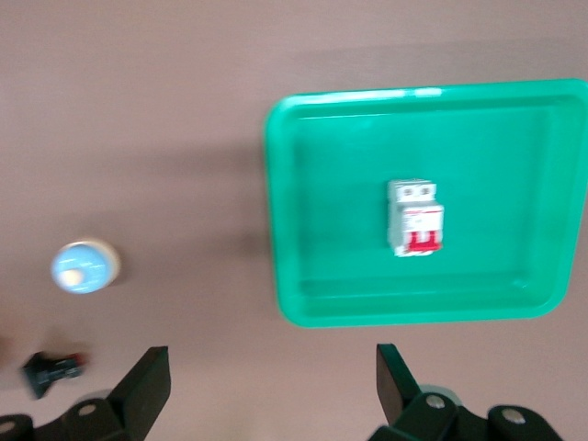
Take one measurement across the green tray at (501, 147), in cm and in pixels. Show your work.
Real size ≈ 26.6 cm
Edge pixels: (425, 87), (437, 320)
Size in pixels = sqrt((437 - 425)^2 + (320 - 87)^2) = 233 px
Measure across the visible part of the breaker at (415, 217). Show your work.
Real size ≈ 7.8 cm
Edge pixels: (415, 179), (415, 255)
Size in pixels = 255 - 179 = 76 px
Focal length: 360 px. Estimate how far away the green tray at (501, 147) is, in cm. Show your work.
Distance from the camera = focal length * real size / size in pixels = 360 * 26.6 / 233 = 41.1 cm
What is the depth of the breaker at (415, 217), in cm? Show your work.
Distance from the camera = focal length * real size / size in pixels = 360 * 7.8 / 76 = 36.9 cm
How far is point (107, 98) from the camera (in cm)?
37.4
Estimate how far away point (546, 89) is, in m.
0.35
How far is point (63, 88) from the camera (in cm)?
37.1
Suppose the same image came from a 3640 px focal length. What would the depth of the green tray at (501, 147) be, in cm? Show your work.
Distance from the camera = focal length * real size / size in pixels = 3640 * 26.6 / 233 = 415.6 cm
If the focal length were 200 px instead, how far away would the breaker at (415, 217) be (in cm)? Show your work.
Distance from the camera = focal length * real size / size in pixels = 200 * 7.8 / 76 = 20.5 cm
